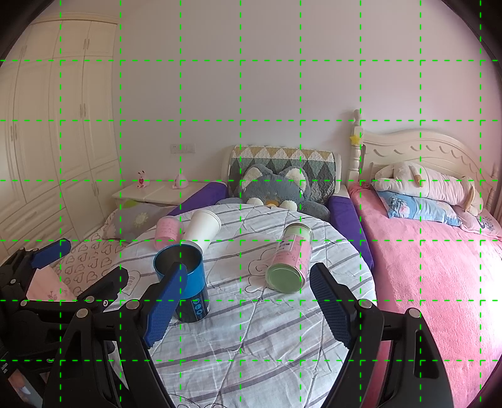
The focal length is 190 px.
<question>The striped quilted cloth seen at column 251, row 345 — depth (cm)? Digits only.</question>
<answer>21.8</answer>
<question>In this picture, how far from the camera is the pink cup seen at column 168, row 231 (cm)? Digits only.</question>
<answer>38.7</answer>
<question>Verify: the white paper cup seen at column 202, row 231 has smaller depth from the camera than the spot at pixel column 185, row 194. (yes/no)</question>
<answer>yes</answer>
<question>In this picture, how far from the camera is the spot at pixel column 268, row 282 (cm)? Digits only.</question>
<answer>30.4</answer>
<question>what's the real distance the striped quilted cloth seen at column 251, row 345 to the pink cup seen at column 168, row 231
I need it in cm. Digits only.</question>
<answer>27.9</answer>
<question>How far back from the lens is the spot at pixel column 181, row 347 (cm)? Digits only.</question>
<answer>21.2</answer>
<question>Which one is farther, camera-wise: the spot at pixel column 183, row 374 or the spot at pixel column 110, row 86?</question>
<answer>spot at pixel column 110, row 86</answer>
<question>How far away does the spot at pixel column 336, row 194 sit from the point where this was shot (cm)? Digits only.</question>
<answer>103.0</answer>
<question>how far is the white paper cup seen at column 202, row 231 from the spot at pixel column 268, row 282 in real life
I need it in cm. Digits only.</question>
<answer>17.4</answer>
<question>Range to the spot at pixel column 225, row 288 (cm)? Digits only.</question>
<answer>31.6</answer>
